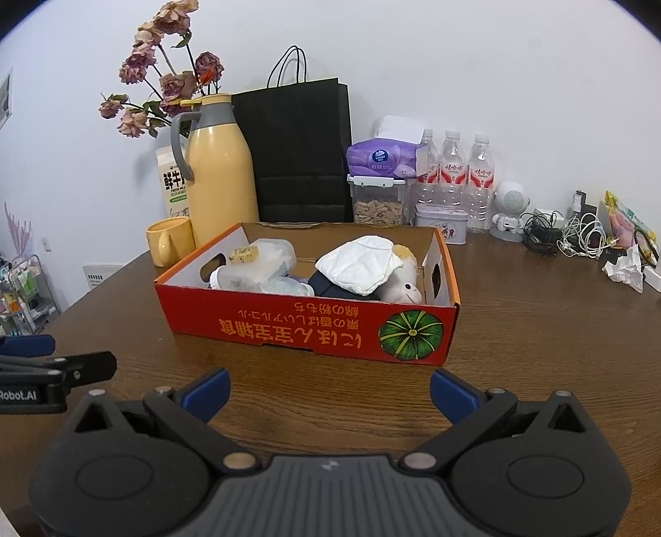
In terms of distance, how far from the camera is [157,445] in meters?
0.05

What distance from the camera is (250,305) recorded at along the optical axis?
29.3 centimetres

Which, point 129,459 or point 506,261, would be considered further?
point 506,261

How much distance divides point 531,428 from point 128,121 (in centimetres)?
75.3

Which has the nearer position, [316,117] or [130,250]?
[316,117]

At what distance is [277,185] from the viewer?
61.9 cm

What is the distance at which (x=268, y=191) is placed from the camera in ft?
2.07

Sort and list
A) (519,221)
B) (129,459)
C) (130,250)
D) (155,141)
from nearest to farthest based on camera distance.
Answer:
1. (129,459)
2. (519,221)
3. (155,141)
4. (130,250)

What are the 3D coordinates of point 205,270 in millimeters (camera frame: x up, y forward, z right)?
(38, 408, -178)

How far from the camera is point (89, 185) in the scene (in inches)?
33.31

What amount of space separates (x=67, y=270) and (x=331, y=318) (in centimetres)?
157.5

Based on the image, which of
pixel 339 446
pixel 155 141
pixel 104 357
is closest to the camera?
pixel 104 357

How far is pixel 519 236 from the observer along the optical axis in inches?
23.57

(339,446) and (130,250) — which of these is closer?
(339,446)

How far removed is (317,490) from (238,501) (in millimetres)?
14

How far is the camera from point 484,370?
275 mm

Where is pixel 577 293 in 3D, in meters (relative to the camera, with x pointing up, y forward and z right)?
(0.008, 0.389, 0.406)

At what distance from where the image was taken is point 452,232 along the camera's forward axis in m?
0.56

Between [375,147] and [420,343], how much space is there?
404mm

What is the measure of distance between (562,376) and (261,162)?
651 millimetres

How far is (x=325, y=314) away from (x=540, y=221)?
0.58 m

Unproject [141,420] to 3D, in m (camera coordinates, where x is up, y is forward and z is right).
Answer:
(-0.036, 0.072, -0.056)

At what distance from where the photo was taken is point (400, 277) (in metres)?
0.34
